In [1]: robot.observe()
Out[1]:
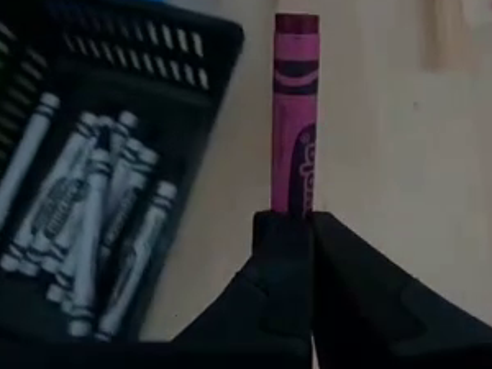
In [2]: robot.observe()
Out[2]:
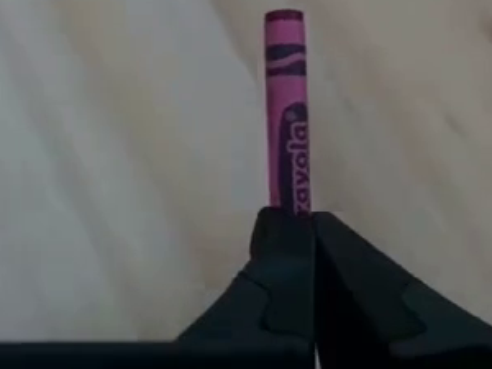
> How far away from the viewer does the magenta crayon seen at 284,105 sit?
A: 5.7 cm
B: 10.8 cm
B
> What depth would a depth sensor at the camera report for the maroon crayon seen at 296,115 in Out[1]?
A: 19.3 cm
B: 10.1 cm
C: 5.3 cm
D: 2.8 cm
B
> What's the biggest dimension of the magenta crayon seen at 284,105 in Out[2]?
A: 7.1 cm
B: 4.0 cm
B
